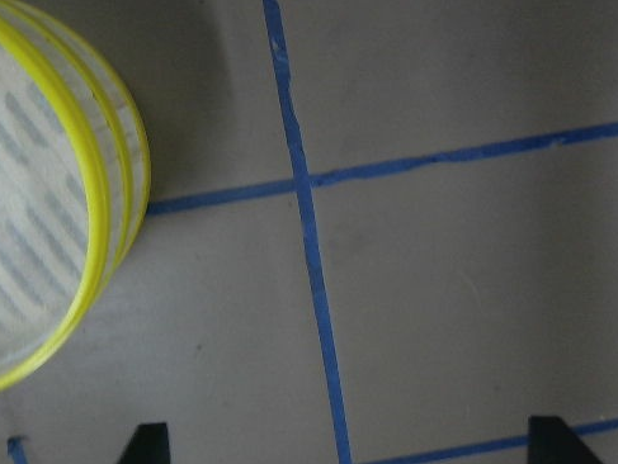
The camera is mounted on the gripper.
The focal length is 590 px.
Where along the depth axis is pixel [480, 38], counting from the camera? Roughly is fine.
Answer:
About 38 centimetres.
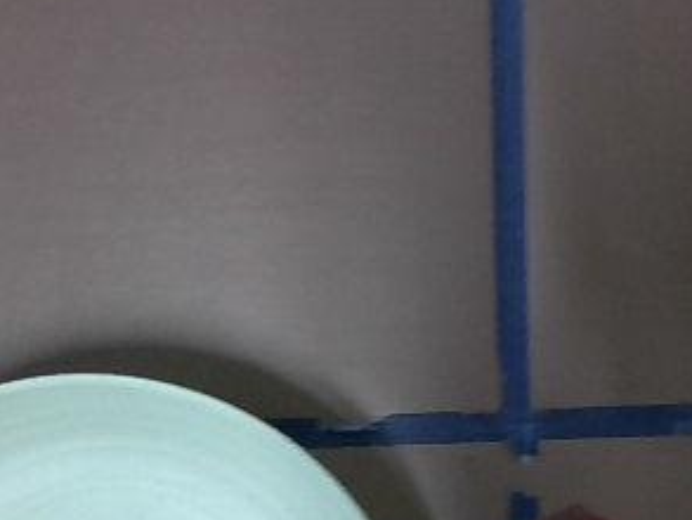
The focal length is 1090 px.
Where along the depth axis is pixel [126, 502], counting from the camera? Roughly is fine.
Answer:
About 36 centimetres.
